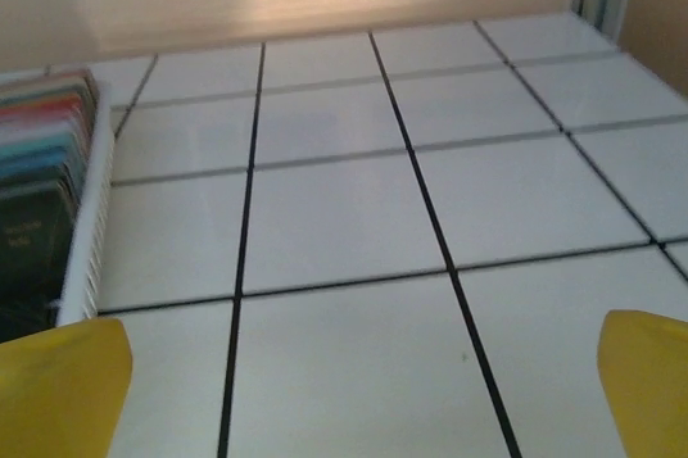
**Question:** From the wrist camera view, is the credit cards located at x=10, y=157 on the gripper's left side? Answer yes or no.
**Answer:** Yes

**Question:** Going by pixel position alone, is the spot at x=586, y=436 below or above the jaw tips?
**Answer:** Below

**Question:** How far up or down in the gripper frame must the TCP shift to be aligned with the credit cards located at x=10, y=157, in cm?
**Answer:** down by 3.3

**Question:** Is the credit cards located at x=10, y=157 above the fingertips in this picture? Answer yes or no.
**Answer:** Yes

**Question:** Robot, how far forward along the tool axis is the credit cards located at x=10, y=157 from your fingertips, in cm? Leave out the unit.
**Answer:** 14.2

